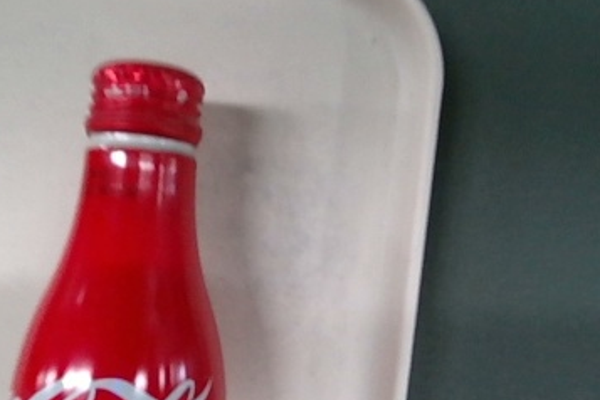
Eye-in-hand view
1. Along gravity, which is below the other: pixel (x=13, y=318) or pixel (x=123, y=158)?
pixel (x=13, y=318)
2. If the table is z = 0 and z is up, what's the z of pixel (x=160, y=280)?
49 mm
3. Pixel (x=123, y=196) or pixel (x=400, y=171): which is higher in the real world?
pixel (x=123, y=196)
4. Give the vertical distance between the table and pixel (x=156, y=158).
45 mm
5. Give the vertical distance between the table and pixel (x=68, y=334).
57 mm
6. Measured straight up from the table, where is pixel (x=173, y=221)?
43 mm
